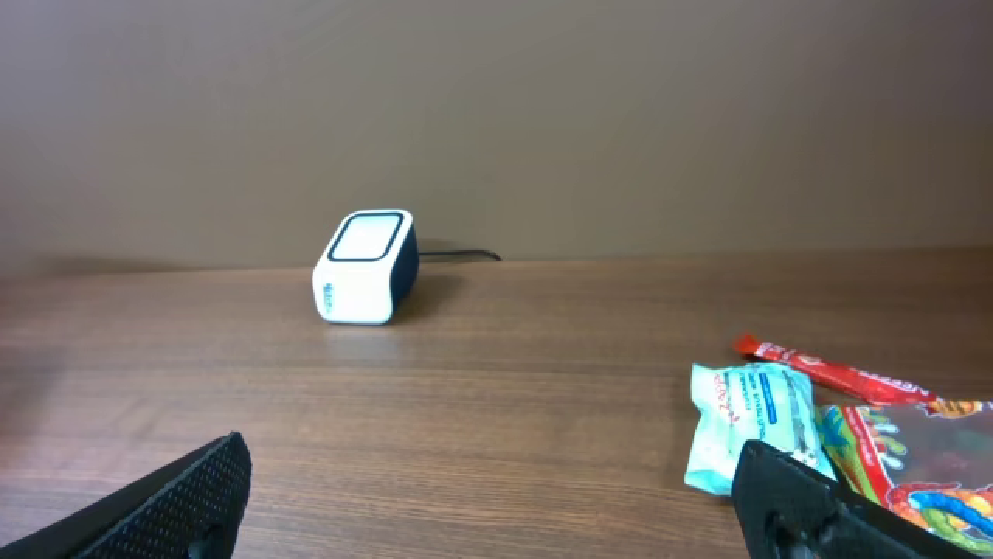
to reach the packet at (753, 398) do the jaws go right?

Yes.

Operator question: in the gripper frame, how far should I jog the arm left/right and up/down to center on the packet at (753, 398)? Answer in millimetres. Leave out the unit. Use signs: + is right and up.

[173, -141]

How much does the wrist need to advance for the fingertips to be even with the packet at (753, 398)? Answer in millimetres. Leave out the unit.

200

